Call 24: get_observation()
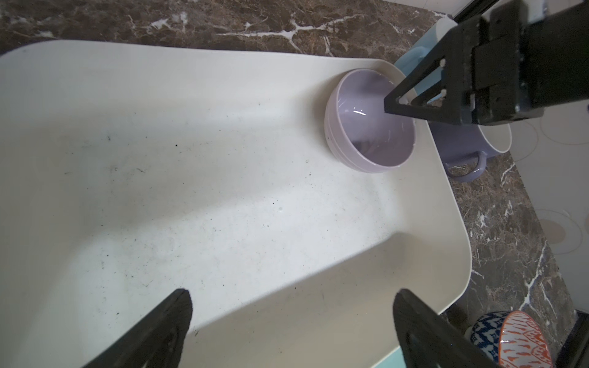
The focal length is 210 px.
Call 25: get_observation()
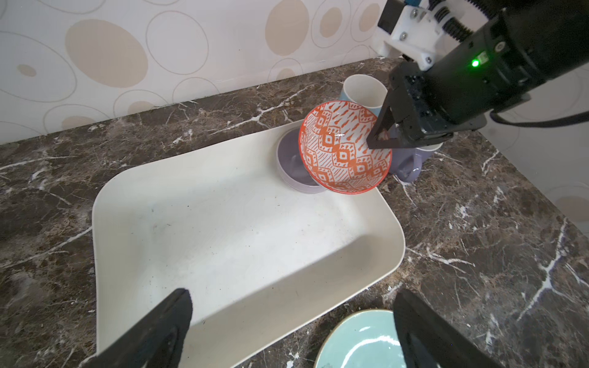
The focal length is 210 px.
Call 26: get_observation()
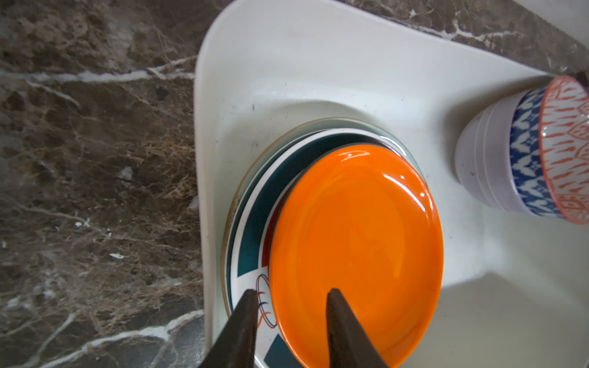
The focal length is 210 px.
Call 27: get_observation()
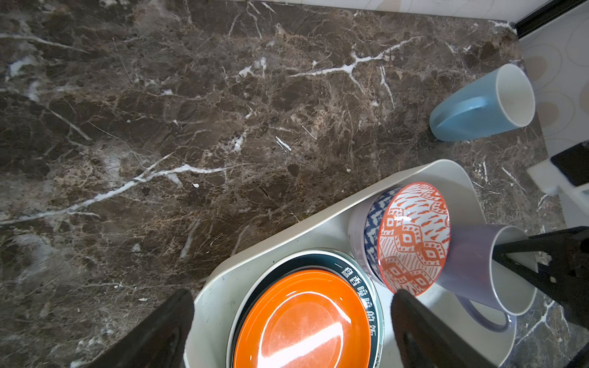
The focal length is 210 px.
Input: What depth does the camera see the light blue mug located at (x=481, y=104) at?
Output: About 10.6 inches.
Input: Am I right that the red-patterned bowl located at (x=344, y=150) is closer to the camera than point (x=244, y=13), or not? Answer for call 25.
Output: Yes.
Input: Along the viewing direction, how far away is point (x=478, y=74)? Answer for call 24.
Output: I'd say 5.9 inches.
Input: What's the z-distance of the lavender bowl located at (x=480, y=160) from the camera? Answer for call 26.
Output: 7.6 inches, roughly.
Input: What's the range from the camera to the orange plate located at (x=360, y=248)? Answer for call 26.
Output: Somewhere near 6.3 inches.
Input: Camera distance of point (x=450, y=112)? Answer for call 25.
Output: That's 7.0 inches.
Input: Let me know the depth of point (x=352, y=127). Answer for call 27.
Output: Estimated at 12.4 inches.
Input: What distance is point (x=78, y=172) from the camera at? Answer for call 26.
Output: Roughly 5.0 inches from the viewpoint.
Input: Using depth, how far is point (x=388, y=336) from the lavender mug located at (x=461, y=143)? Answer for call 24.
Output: roughly 10.6 inches
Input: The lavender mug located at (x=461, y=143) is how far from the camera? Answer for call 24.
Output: Maybe 11.8 inches.
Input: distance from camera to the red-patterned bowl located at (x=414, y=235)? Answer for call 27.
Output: It's 10.6 inches away.
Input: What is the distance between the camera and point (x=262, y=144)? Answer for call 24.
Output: Estimated at 9.6 inches.
